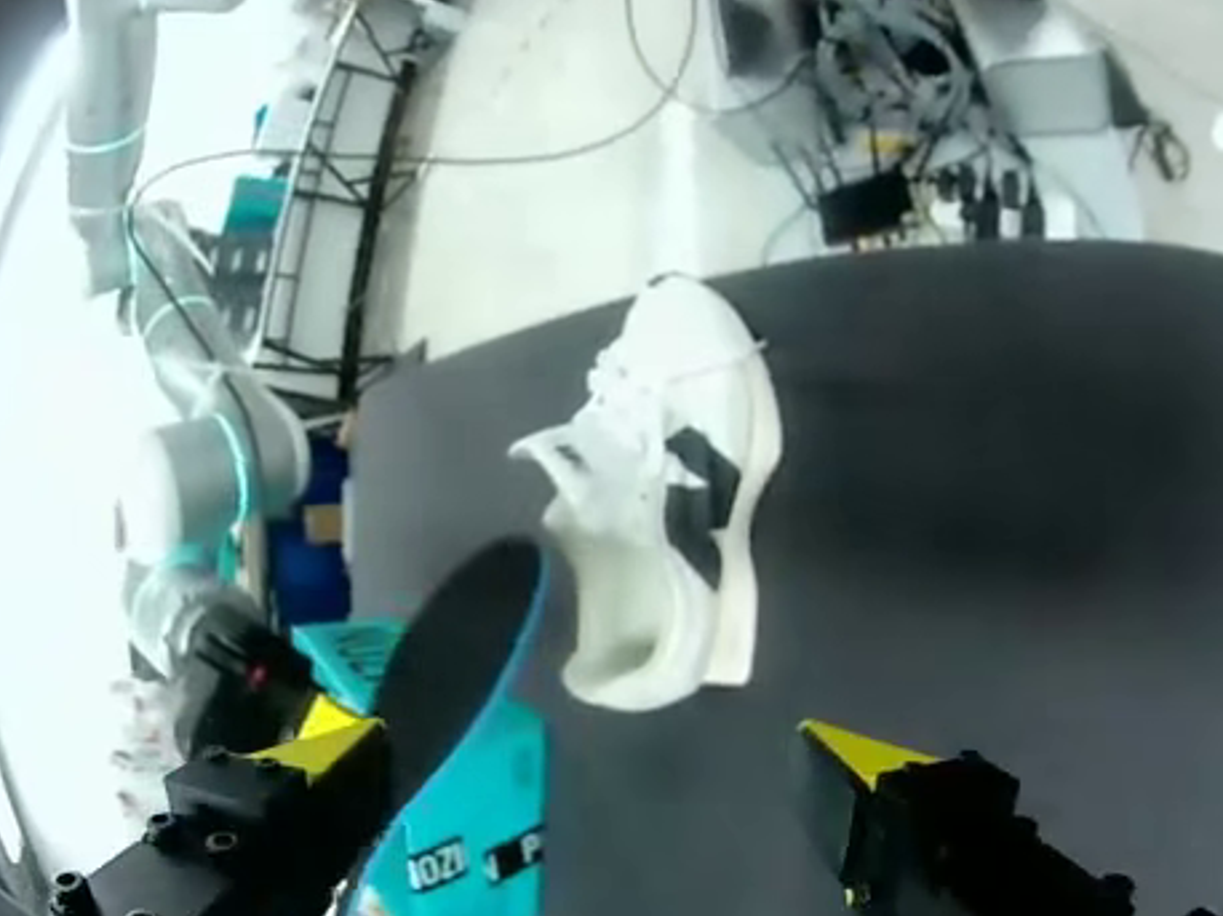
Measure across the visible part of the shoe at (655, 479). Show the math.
True size ≈ 23.3 cm
Edges: (622, 333), (702, 681)
Size in the image = √((702 − 622)² + (681 − 333)²) = 357 px
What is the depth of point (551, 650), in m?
0.53
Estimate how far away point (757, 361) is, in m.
0.35
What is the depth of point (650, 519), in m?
0.31
